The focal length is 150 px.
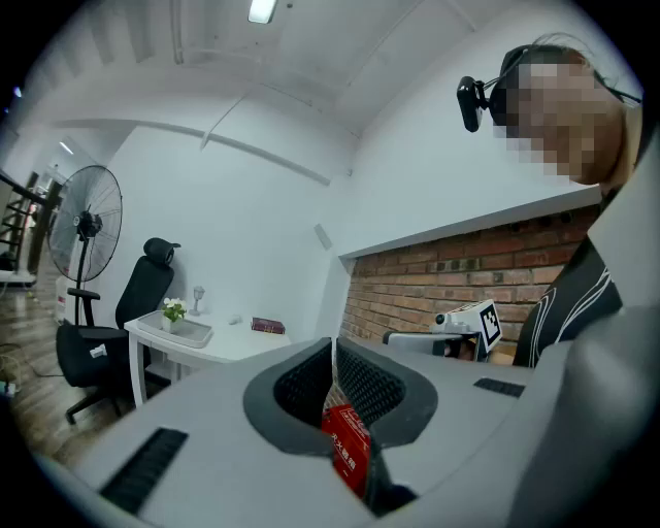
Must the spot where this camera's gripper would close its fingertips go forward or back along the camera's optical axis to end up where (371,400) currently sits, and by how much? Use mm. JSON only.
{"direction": "back", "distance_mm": 47}

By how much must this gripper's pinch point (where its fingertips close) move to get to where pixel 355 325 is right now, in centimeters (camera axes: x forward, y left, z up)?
(87.7, -16.1, -35.7)

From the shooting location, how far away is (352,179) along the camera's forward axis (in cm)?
142.7

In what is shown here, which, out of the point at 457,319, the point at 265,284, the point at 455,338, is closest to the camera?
the point at 455,338

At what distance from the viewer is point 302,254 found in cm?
124.8

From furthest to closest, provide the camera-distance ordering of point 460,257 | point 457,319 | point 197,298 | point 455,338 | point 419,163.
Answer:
point 197,298 > point 419,163 > point 460,257 > point 457,319 > point 455,338

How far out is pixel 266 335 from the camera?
870mm

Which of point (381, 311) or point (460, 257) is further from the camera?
point (381, 311)

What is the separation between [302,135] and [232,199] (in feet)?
3.129

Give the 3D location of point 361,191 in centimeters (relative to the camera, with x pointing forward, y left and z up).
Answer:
(117.0, -25.4, 58.4)

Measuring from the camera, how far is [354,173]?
1426 millimetres

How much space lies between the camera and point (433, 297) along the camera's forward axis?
57.3 centimetres

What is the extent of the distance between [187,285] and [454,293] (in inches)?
60.07

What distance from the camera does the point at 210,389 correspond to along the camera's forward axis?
4.3 cm

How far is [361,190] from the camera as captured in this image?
117.7 cm

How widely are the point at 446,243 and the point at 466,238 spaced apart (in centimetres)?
9.3

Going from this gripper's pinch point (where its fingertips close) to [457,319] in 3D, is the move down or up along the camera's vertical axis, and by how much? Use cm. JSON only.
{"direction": "down", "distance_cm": 3.3}

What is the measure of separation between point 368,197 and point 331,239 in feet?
1.380

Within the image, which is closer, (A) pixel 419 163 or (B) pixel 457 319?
(B) pixel 457 319

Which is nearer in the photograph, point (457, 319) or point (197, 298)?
point (457, 319)

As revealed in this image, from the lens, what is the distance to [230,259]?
3.325 ft

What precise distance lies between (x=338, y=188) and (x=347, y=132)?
0.884 m

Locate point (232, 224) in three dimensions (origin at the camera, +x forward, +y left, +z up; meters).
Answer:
(1.035, 0.726, 0.296)

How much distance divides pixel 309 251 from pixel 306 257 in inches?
2.34

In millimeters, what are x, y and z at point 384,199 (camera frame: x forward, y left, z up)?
(866, -326, 386)

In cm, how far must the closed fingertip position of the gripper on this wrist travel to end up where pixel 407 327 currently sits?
67.4

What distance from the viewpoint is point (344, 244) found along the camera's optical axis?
45.56 inches
